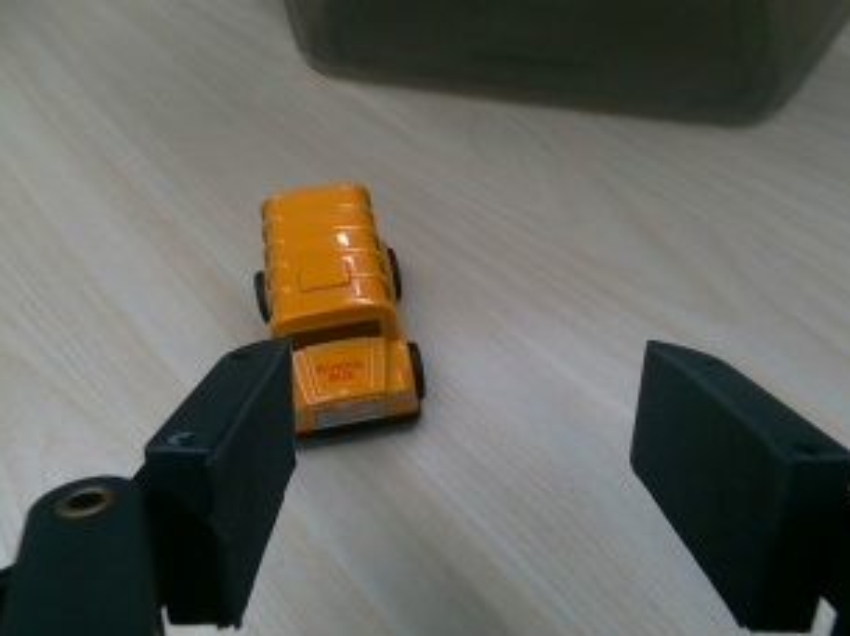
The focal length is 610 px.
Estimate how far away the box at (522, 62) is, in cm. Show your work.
Real size ≈ 18.8 cm
Opposite edges: (307, 62), (817, 62)
Apparent size = 817 - 307 = 510 px
Depth = focal length · real size / apparent size = 610 · 18.8 / 510 = 22.5 cm
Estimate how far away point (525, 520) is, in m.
0.151
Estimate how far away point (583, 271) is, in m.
0.192
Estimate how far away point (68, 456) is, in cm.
16.2
